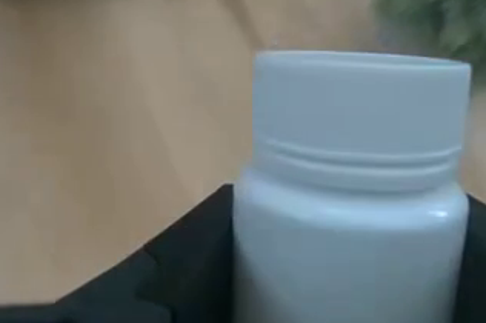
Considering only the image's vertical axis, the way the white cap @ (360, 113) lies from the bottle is up.
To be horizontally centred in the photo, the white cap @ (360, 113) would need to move left.
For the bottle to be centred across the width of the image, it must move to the left.
